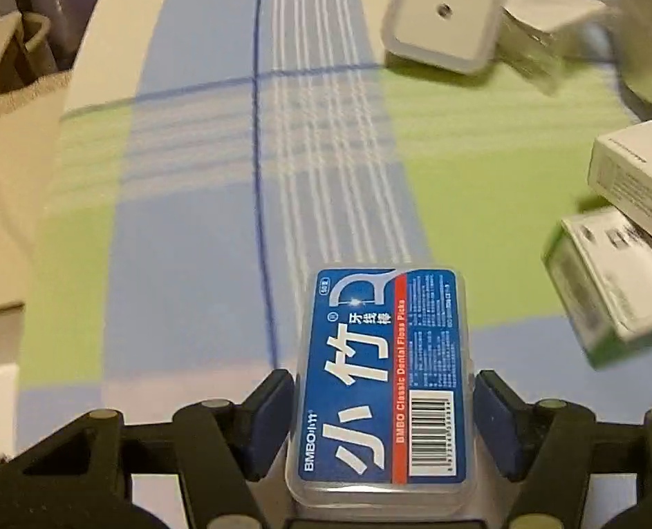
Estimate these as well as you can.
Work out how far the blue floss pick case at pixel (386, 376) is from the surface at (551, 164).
0.167 m

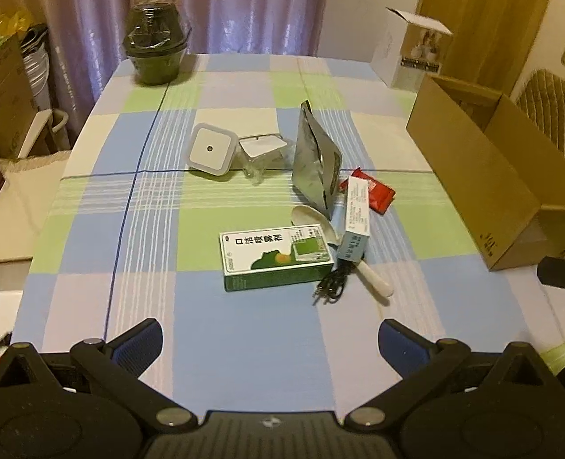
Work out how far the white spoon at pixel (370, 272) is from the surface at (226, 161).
0.237 m

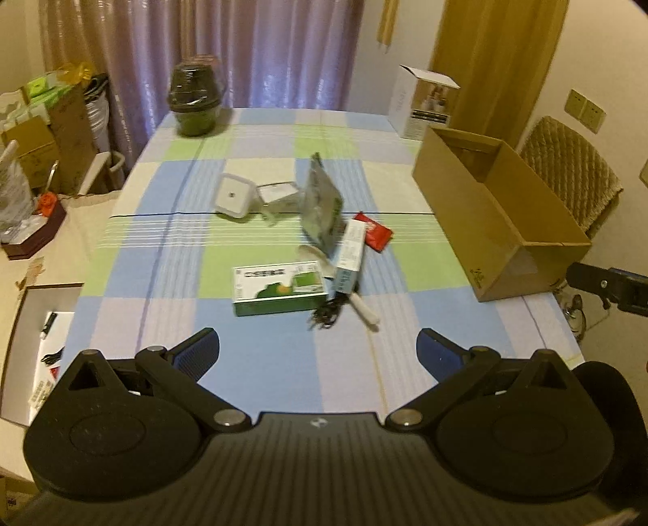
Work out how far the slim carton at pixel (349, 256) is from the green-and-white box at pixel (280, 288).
0.095 m

